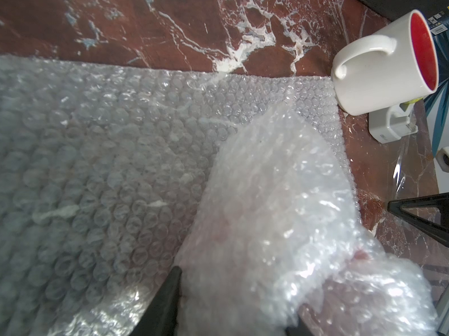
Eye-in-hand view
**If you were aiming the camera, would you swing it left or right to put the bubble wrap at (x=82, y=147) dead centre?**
left

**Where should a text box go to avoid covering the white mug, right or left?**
left

